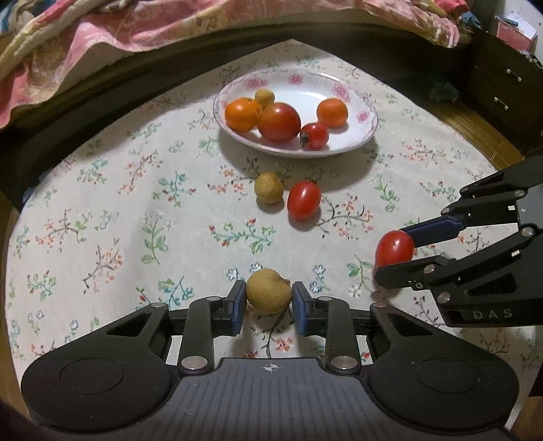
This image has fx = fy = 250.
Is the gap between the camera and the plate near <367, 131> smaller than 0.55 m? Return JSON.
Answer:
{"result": true}
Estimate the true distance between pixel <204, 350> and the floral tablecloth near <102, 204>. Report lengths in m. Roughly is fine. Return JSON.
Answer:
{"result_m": 0.23}
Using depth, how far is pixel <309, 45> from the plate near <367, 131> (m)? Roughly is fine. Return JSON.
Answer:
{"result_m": 0.27}
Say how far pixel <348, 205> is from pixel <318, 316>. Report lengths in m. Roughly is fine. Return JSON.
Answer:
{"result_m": 0.15}
